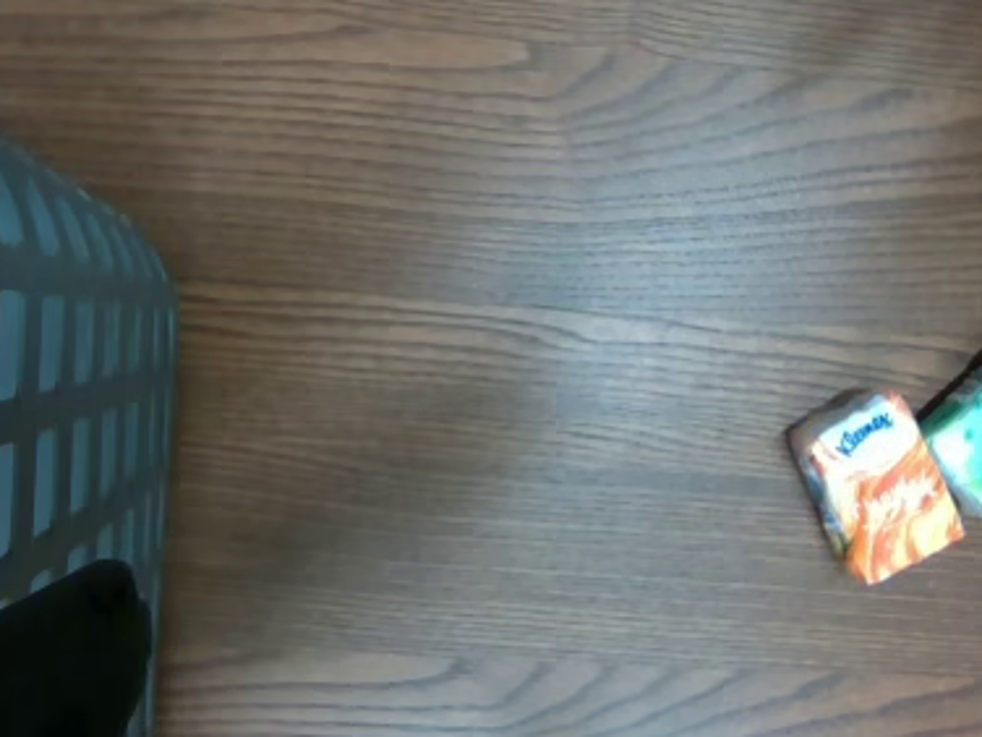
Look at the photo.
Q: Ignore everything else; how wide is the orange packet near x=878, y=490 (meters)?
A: Around 0.06 meters, I'd say.
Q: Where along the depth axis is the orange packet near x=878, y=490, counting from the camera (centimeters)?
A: It's 38 centimeters away.
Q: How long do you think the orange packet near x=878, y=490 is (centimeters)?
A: Around 8 centimeters long.
